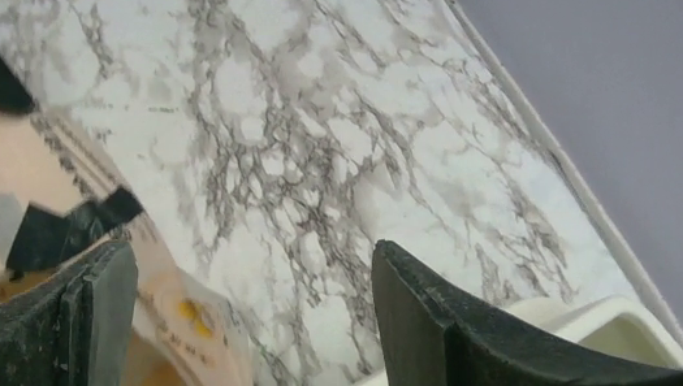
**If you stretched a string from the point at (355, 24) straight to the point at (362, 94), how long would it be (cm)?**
Around 12.1 cm

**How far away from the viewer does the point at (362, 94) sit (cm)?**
Around 61.6 cm

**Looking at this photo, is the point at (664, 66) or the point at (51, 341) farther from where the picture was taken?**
The point at (664, 66)

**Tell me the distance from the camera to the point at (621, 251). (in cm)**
Around 63.8 cm

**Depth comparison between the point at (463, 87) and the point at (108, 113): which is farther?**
The point at (463, 87)

